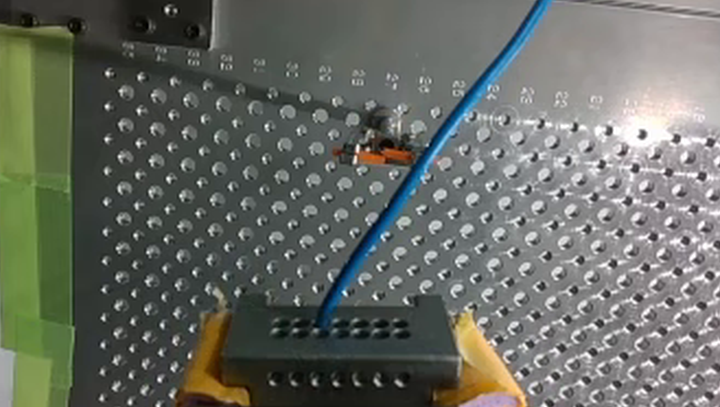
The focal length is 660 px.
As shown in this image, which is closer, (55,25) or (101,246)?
(55,25)

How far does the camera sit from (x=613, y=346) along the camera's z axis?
0.43 metres

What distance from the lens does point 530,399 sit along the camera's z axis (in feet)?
1.44

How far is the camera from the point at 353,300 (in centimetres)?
42.7

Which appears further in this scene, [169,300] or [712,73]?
[169,300]

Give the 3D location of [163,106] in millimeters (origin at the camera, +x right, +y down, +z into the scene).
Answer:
(-121, -60, 406)

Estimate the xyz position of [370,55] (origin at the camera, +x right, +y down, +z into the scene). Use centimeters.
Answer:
(0.6, -8.7, 39.7)

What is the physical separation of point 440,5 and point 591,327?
0.22 meters

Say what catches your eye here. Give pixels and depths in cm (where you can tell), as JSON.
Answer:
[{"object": "blue cable", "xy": [449, 121]}, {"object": "grey connector", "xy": [342, 346]}, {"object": "orange-tipped clip", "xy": [379, 158], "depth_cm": 24.8}]

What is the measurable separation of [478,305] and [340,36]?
18.9cm

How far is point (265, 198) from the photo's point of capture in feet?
1.36

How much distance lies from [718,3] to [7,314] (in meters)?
0.48

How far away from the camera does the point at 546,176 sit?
40.9 centimetres

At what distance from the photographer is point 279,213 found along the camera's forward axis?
417 millimetres

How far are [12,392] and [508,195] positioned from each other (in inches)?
14.41

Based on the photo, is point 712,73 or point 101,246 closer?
point 712,73

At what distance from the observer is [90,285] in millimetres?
431

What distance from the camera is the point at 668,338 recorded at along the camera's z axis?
427 millimetres
